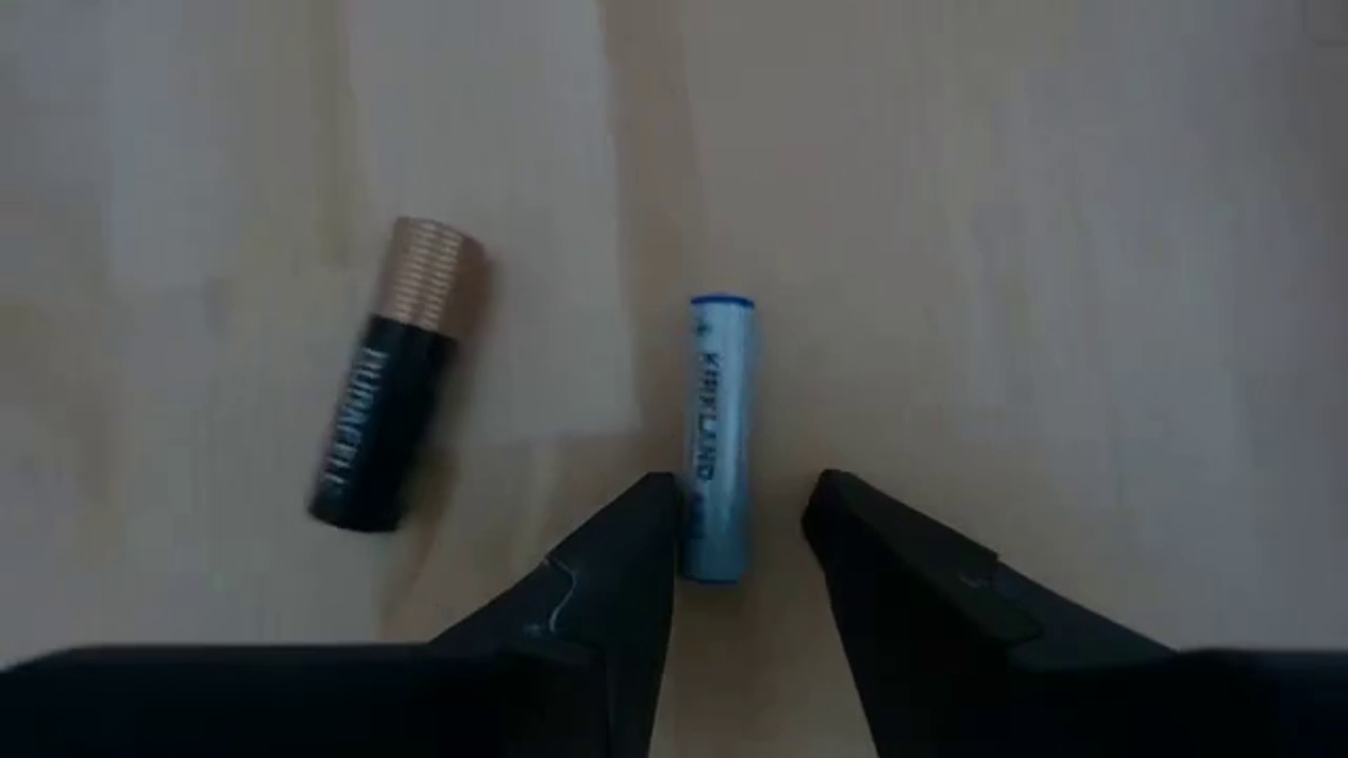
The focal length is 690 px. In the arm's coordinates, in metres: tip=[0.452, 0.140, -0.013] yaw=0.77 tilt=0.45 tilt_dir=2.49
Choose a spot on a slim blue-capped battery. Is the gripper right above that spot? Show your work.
Slim blue-capped battery: at (717, 434)
Where the gripper would land: (747, 498)
Gap right in the picture ≈ -0.004 m
Gap up in the picture ≈ 0.010 m
Picture right, in the arm's axes = (cos(yaw), sin(yaw)) = (cos(0.77), sin(0.77)) = (0.718, 0.696)
Picture up, in the arm's axes = (-sin(yaw), cos(yaw)) = (-0.696, 0.718)
Move = gap right * picture right + gap up * picture up = -0.004 * (0.718, 0.696) + 0.010 * (-0.696, 0.718) = (-0.010, 0.004) m
Goal = tip + move = (0.452, 0.140) + (-0.010, 0.004) = (0.442, 0.144) m
Distance to move = sqrt((-0.010)^2 + 0.004^2) = 0.011 m
Lined up (within 0.02 m)? 0.011 < 0.02, so yes
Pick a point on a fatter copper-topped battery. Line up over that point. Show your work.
Fatter copper-topped battery: at (390, 401)
Where the gripper would land: (747, 498)
Gap right in the picture ≈ -0.051 m
Gap up in the picture ≈ 0.015 m
Picture right, in the arm's axes = (cos(yaw), sin(yaw)) = (cos(0.77), sin(0.77)) = (0.718, 0.696)
Picture up, in the arm's axes = (-sin(yaw), cos(yaw)) = (-0.696, 0.718)
Move = gap right * picture right + gap up * picture up = -0.051 * (0.718, 0.696) + 0.015 * (-0.696, 0.718) = (-0.047, -0.025) m
Goal = tip + move = (0.452, 0.140) + (-0.047, -0.025) = (0.405, 0.115) m
Distance to move = sqrt((-0.047)^2 + (-0.025)^2) = 0.053 m
Lined up before moving (within 0.02 m)? 0.053 >= 0.02, so no
